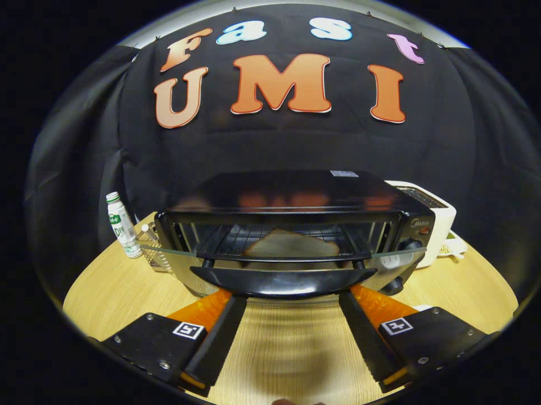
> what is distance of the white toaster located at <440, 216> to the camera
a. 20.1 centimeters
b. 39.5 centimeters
a
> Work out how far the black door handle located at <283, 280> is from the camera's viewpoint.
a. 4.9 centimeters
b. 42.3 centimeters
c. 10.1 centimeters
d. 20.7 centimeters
c
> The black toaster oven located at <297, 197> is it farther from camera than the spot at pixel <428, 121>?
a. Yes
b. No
b
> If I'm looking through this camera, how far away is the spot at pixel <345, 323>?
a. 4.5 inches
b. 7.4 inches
b
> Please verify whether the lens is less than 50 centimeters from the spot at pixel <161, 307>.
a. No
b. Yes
b
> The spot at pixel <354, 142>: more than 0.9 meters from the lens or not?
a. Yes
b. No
b
